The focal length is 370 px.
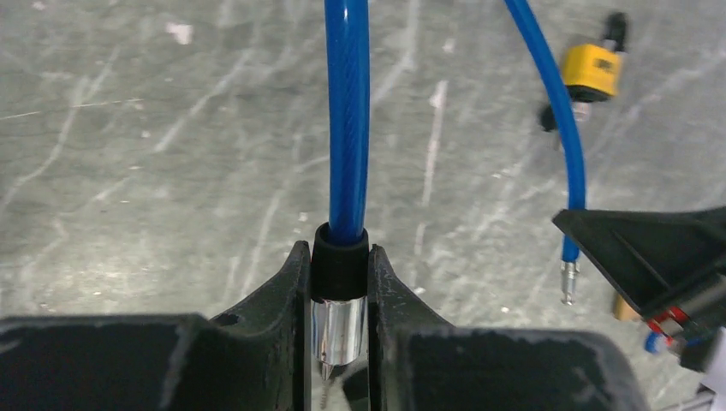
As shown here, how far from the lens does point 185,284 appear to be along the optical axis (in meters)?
0.25

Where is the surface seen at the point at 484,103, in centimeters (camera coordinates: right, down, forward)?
(9.9, -8.5, 29.9)

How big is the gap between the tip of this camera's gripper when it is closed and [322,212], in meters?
0.13

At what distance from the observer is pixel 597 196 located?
0.38 meters

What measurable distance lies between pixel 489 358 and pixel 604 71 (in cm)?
35.3

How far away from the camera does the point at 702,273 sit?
206 mm

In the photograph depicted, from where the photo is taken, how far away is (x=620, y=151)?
37.9 cm

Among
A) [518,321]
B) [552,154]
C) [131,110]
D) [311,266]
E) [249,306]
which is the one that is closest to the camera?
[249,306]

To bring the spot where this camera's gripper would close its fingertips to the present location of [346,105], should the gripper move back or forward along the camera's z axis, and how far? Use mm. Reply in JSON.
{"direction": "back", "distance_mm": 48}

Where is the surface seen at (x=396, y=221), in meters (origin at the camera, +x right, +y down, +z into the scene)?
(0.028, 0.011, 0.299)

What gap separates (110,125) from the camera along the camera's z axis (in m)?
0.21

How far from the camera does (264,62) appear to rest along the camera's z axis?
229 mm

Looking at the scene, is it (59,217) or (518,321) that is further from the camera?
(518,321)

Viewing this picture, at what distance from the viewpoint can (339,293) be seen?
9.4 cm

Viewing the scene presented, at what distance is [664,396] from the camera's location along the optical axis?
0.58 meters

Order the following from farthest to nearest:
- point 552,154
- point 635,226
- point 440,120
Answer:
point 552,154 → point 440,120 → point 635,226

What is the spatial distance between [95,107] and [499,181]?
0.30 m

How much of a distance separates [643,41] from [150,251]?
0.46 m

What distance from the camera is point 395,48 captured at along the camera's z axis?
0.26m

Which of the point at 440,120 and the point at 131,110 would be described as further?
the point at 440,120

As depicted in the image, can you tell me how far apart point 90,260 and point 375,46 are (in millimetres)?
228

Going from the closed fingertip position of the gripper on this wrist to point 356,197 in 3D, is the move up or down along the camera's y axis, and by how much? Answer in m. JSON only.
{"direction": "up", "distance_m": 0.021}

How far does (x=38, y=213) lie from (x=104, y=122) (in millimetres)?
63

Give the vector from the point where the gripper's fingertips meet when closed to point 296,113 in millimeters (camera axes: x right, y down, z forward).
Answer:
(-37, -80, 96)

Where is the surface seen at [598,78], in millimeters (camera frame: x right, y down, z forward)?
(195, -107, 301)

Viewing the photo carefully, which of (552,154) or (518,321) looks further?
(518,321)
